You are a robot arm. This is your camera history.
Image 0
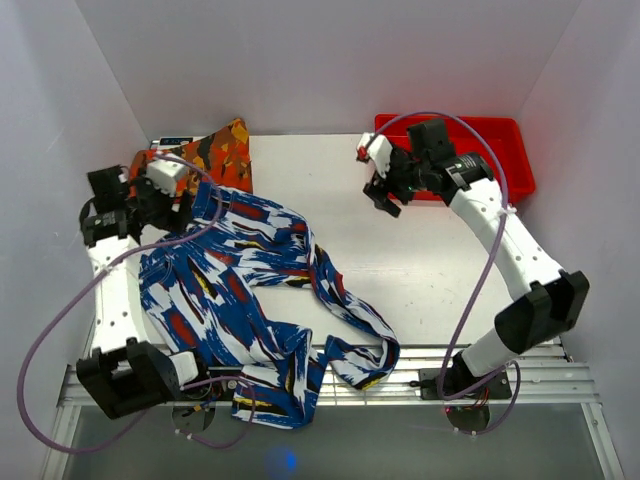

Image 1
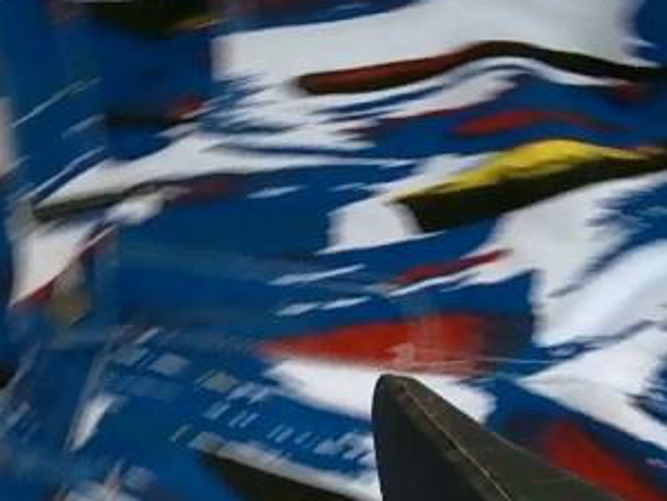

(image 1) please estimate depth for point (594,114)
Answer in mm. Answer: 384
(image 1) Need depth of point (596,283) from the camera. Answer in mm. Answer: 365
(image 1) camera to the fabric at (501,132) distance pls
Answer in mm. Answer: 384
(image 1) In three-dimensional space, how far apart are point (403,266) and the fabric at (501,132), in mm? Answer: 69
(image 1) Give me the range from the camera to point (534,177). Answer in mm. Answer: 379
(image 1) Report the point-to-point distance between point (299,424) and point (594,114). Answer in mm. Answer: 177
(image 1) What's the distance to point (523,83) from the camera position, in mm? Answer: 389
